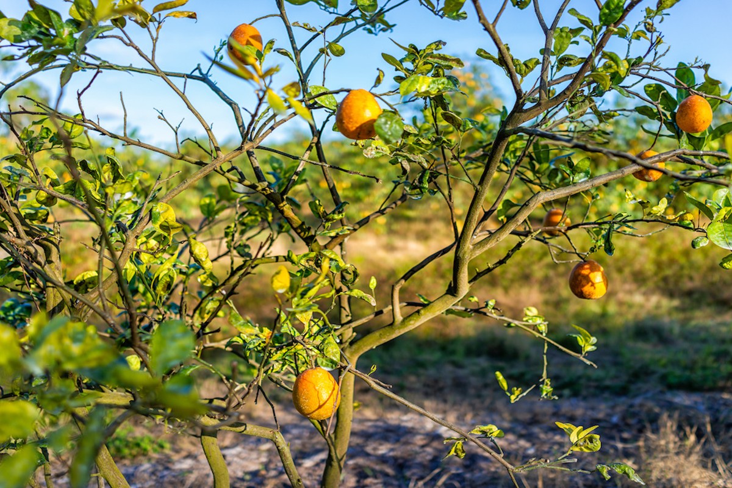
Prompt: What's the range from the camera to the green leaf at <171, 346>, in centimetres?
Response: It's about 73 centimetres away.

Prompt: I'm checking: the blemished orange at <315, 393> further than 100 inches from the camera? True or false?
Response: false

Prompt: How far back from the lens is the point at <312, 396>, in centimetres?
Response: It's about 113 centimetres away.

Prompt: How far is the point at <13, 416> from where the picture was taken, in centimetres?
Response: It's 70 centimetres away.

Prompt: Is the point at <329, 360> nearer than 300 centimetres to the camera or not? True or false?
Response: true

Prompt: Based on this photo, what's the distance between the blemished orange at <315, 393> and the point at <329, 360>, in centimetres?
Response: 6 centimetres or so.

